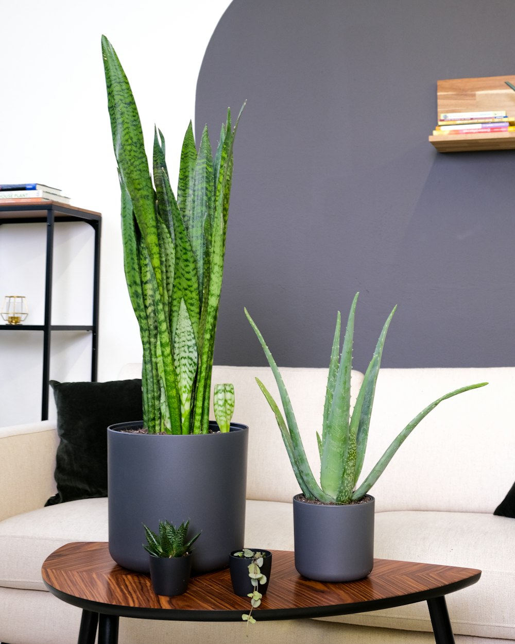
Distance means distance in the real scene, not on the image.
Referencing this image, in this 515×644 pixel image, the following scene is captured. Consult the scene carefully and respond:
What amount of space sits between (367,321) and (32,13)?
2152 millimetres

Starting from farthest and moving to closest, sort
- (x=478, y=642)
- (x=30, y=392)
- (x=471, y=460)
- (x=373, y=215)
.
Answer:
(x=30, y=392) > (x=373, y=215) > (x=471, y=460) > (x=478, y=642)

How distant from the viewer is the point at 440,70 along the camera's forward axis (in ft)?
8.51

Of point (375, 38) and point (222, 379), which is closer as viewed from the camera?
point (222, 379)

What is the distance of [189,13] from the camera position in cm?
294

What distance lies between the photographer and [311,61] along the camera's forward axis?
2756mm

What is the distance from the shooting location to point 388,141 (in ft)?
8.70

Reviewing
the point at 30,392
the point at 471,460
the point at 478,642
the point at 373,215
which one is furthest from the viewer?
the point at 30,392

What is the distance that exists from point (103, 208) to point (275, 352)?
3.42 feet

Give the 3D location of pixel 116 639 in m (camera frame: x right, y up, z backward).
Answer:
(-0.21, -0.48, -1.01)

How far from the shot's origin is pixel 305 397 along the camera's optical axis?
2.16 m

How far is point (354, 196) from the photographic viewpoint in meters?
2.68

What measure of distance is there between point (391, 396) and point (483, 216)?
2.86 ft

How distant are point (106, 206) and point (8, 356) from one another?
2.78 feet

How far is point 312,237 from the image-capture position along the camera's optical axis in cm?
271

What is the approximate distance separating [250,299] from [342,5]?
1.24 m

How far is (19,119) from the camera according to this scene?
3.18m

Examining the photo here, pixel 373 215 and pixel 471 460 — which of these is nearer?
pixel 471 460

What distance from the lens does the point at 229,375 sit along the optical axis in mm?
2246

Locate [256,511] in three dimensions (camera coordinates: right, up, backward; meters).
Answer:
(0.00, -0.53, -1.89)

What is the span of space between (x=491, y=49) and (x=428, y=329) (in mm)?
1083

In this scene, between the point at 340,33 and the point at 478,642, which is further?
the point at 340,33

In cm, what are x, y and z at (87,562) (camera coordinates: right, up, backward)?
(-29, -40, -114)
